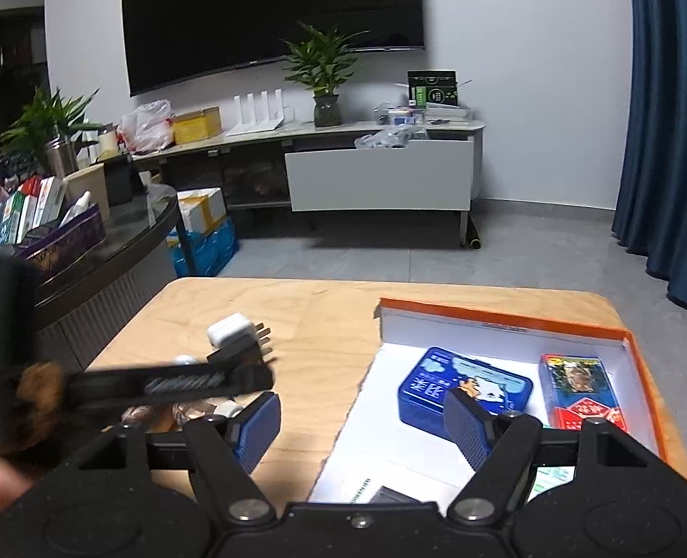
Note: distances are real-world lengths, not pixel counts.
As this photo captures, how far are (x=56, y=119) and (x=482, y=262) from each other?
52.75 inches

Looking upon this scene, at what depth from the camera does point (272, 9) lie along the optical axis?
1.302 m

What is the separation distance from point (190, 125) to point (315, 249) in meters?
0.788

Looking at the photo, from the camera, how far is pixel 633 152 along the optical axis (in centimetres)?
115.5

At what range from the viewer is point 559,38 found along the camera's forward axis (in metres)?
1.156

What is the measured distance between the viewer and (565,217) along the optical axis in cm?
156.3

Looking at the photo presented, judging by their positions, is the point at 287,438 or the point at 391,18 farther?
the point at 391,18

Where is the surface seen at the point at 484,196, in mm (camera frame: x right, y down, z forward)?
(629, -377, 1633)

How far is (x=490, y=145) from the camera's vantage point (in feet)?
4.931

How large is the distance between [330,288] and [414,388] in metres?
0.222

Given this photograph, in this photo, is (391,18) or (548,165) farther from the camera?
(548,165)

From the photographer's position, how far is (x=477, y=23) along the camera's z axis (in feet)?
4.045

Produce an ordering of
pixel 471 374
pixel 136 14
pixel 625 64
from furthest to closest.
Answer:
1. pixel 136 14
2. pixel 625 64
3. pixel 471 374

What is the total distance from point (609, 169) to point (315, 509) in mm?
1863

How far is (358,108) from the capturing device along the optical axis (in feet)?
5.070

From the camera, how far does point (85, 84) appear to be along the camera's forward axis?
162.7cm

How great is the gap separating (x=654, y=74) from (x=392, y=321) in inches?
57.66

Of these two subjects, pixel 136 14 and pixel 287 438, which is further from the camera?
pixel 136 14

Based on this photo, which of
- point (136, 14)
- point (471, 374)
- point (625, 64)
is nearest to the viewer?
point (471, 374)

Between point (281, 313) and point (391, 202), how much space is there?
90.5 cm

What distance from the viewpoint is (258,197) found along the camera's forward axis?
1.493 m

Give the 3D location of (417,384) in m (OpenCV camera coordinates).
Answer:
(0.052, 0.074, 0.260)

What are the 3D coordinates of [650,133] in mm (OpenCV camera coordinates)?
(1136, -578, 1028)
